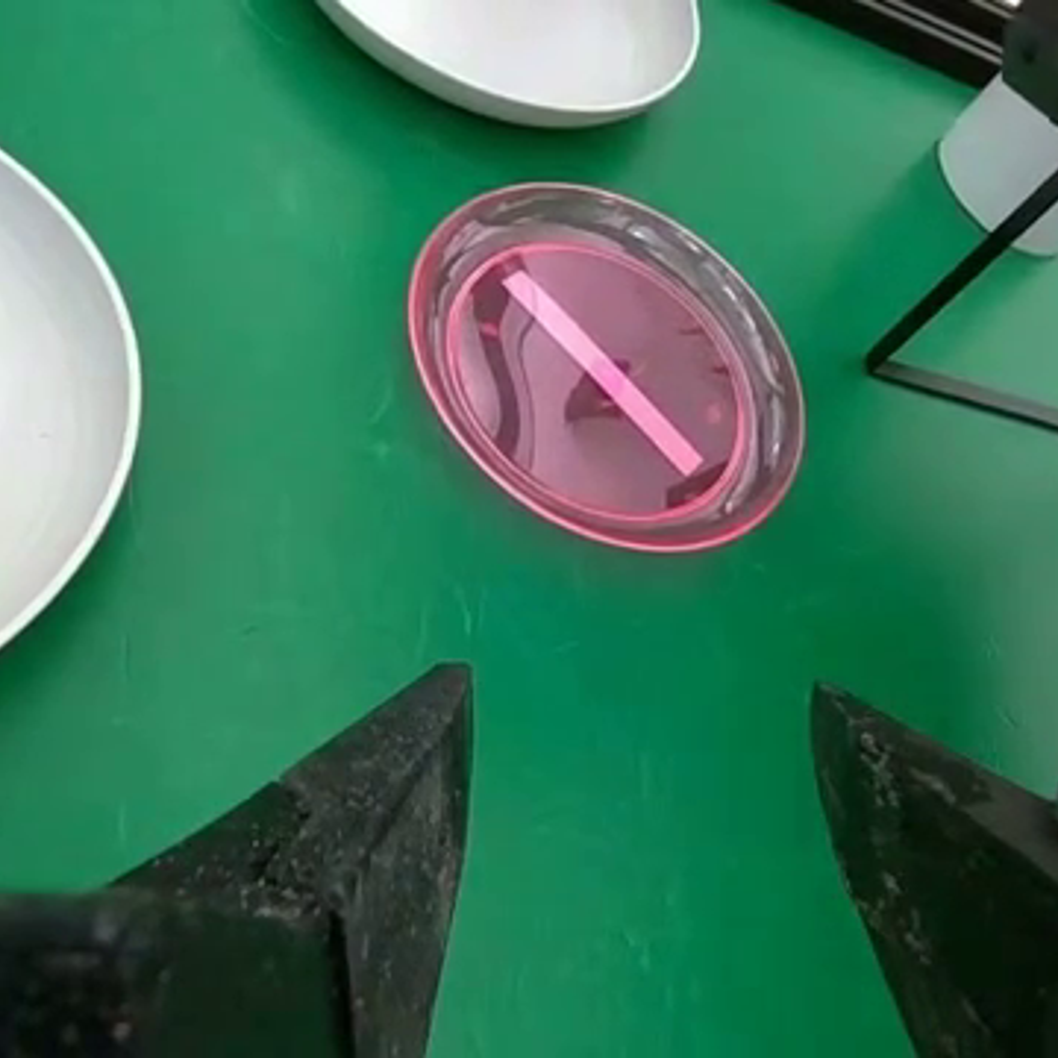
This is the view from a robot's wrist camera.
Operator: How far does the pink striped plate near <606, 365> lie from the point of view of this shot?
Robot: 35.0 centimeters.
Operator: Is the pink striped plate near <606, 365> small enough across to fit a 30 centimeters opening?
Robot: Yes.
